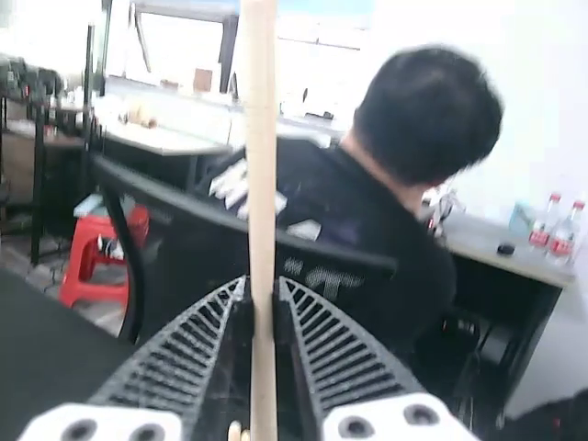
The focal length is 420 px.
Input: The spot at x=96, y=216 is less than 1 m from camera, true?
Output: no
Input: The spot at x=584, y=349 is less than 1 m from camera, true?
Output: no
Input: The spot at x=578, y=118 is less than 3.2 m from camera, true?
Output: yes
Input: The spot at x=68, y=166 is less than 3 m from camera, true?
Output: yes
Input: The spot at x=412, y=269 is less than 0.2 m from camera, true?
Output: no
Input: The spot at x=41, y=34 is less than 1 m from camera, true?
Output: no
